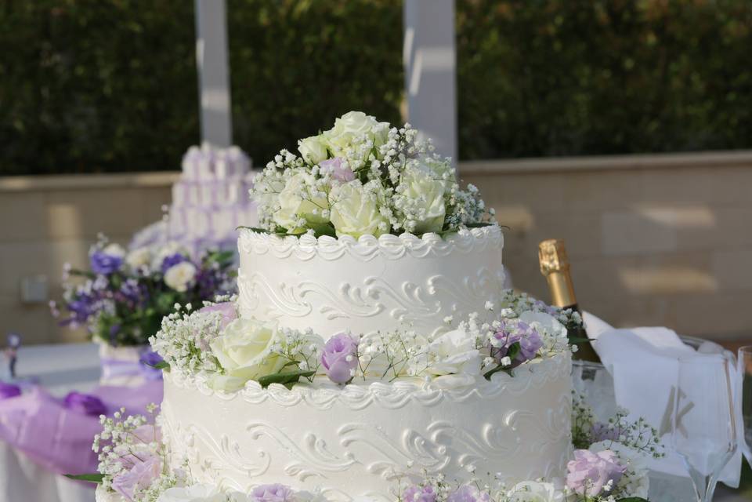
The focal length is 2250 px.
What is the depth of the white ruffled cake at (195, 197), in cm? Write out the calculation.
Endpoints: (203, 142), (135, 249)
Actual size ≈ 23.6 cm
Apparent size = √((203 − 135)² + (249 − 142)²) = 127 px
Depth = focal length × actual size ÷ apparent size = 2250 × 23.6 ÷ 127 = 418.1 cm
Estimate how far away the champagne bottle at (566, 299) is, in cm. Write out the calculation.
Endpoints: (546, 239), (584, 361)
Actual size ≈ 14.4 cm
Apparent size = √((584 − 546)² + (361 − 239)²) = 128 px
Depth = focal length × actual size ÷ apparent size = 2250 × 14.4 ÷ 128 = 253.1 cm
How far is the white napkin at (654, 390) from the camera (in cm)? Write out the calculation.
Endpoints: (583, 313), (737, 485)
Actual size ≈ 24.6 cm
Apparent size = √((737 − 583)² + (485 − 313)²) = 231 px
Depth = focal length × actual size ÷ apparent size = 2250 × 24.6 ÷ 231 = 239.6 cm
